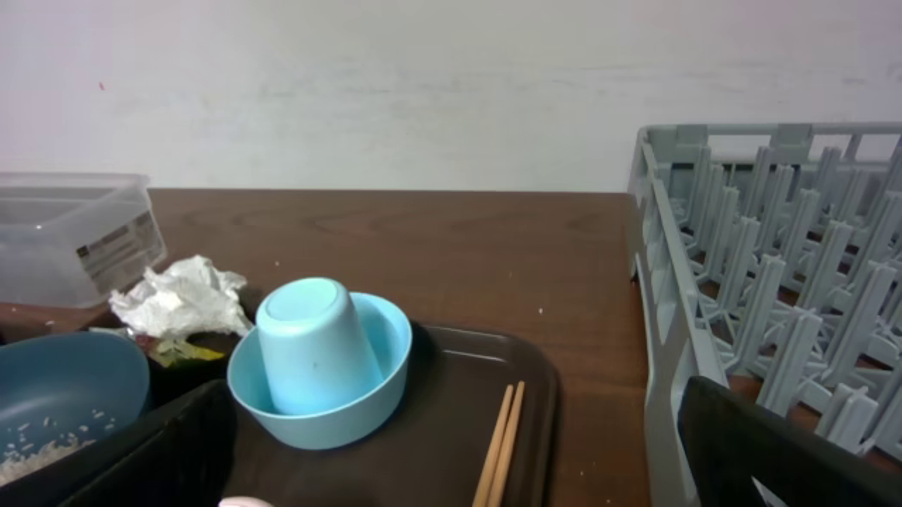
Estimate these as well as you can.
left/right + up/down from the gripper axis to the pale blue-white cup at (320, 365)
Left 7.4 cm, down 10.0 cm.
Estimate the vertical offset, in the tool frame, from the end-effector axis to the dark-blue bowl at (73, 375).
Down 15.6 cm.
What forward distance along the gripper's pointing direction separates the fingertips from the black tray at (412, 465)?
12.4 cm.
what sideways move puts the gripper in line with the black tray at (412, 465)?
Left 2.2 cm.
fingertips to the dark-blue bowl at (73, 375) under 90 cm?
Yep.
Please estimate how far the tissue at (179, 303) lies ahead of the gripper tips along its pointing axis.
26.2 cm.
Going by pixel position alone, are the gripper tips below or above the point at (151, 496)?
Above.
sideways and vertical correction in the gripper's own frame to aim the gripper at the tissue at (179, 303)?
Left 23.1 cm, down 13.1 cm.
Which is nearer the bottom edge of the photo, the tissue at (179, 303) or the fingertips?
The fingertips.
